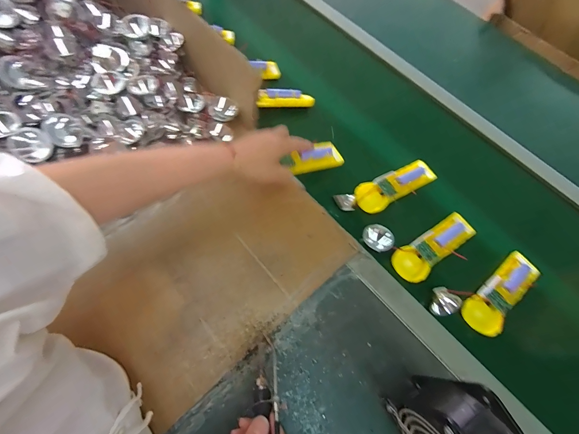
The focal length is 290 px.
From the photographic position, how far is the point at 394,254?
0.44 meters

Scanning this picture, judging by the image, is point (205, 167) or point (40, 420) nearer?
point (40, 420)

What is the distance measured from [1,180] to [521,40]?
101.7cm

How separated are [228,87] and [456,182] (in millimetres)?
456

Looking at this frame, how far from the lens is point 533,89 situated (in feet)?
2.24

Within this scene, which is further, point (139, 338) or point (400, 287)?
point (400, 287)

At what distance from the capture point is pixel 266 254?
0.42 m

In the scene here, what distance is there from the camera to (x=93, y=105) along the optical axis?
41.1cm

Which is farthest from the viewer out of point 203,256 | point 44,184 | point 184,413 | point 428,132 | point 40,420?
point 428,132

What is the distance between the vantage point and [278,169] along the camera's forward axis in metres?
0.40

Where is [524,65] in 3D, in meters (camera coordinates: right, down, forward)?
(0.570, -0.368, 0.701)

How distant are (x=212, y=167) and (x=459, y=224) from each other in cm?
39.1

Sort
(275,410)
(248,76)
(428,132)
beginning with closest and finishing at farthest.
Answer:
(275,410) < (248,76) < (428,132)

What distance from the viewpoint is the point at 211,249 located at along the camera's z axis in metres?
0.42

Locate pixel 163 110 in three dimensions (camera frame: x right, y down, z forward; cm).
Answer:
(-20.3, -17.2, 46.7)

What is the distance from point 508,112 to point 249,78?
1.999ft

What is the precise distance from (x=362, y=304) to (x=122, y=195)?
338mm

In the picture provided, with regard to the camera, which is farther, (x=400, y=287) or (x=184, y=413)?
(x=400, y=287)

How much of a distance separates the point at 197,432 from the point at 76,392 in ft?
0.52

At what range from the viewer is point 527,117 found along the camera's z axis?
0.67m

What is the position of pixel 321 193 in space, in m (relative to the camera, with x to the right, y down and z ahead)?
(0.059, -0.043, 0.530)

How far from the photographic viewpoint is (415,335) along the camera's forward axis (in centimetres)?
39.9

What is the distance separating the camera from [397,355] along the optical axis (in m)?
0.39
